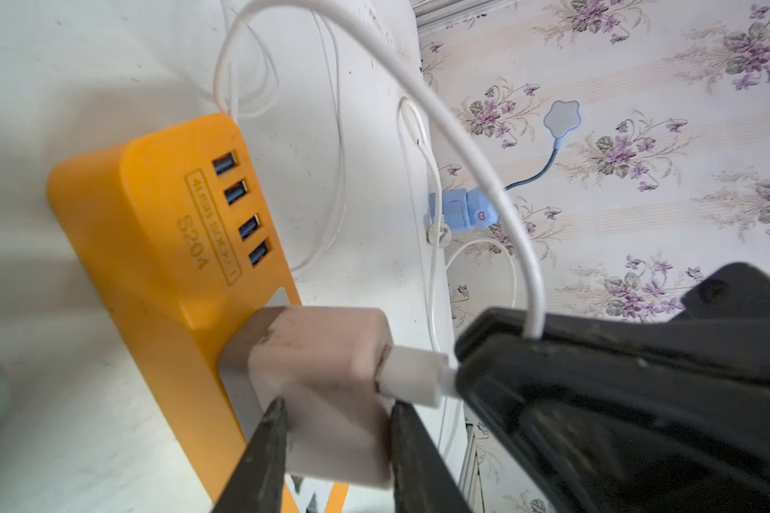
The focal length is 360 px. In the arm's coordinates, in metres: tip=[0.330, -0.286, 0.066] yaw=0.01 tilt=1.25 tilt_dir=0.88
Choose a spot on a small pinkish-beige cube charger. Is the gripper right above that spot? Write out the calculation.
Small pinkish-beige cube charger: pixel (320, 366)
Going straight down, the gripper lands at: (341, 415)
Offset right in the picture ≈ -0.016 m
Offset up in the picture ≈ 0.011 m
Picture right, in the arm's axes = (cos(yaw), sin(yaw)) = (cos(0.01), sin(0.01)) = (1.000, 0.010)
Picture up, in the arm's axes = (-sin(yaw), cos(yaw)) = (-0.010, 1.000)
Move = offset right * picture right + offset up * picture up = -0.016 * (1.000, 0.010) + 0.011 * (-0.010, 1.000) = (-0.016, 0.011) m
Goal = tip + move = (0.330, -0.286) + (-0.016, 0.011) = (0.314, -0.275) m
Distance to move = sqrt((-0.016)^2 + 0.011^2) = 0.019 m
Lined up (within 0.02 m)? 0.019 < 0.02, so yes
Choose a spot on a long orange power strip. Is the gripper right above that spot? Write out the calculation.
Long orange power strip: pixel (164, 237)
Going straight down, the gripper lands at: (341, 415)
Offset right in the picture ≈ -0.039 m
Offset up in the picture ≈ 0.039 m
Picture right, in the arm's axes = (cos(yaw), sin(yaw)) = (cos(0.01), sin(0.01)) = (1.000, 0.010)
Picture up, in the arm's axes = (-sin(yaw), cos(yaw)) = (-0.010, 1.000)
Move = offset right * picture right + offset up * picture up = -0.039 * (1.000, 0.010) + 0.039 * (-0.010, 1.000) = (-0.039, 0.039) m
Goal = tip + move = (0.330, -0.286) + (-0.039, 0.039) = (0.291, -0.247) m
Distance to move = sqrt((-0.039)^2 + 0.039^2) = 0.055 m
Lined up (within 0.02 m)? 0.055 >= 0.02, so no
